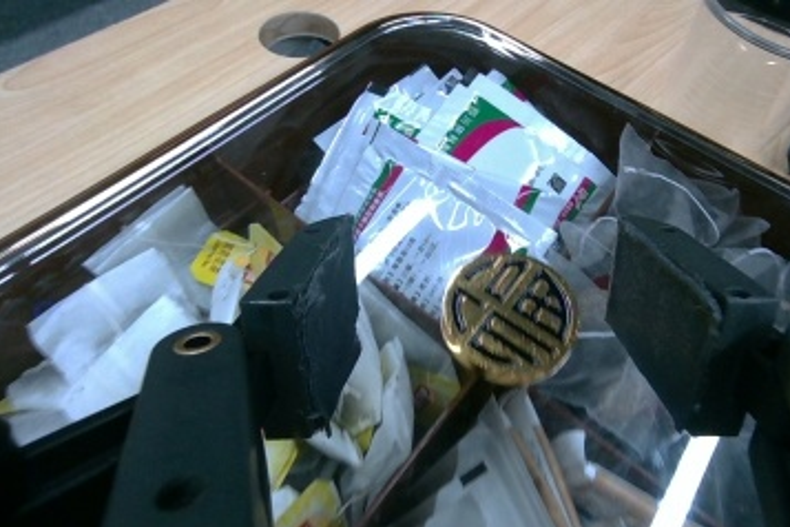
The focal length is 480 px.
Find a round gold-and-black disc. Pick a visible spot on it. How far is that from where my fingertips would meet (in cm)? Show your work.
Where the fingertips would meet: pixel (495, 293), depth ≈ 11.2 cm
Round gold-and-black disc: pixel (507, 304), depth ≈ 11.5 cm
Ahead = object depth − fingertip depth = 11.5 − 11.2 = 0.3 cm
Right of the fingertips ≈ 0.3 cm
Down from the fingertips ≈ 0.3 cm
Distance = √(ahead² + right² + down²) = √(0.3² + 0.3² + 0.3²) = 0.5 cm
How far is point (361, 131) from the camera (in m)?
0.200
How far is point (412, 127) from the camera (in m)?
0.198
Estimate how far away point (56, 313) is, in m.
0.140
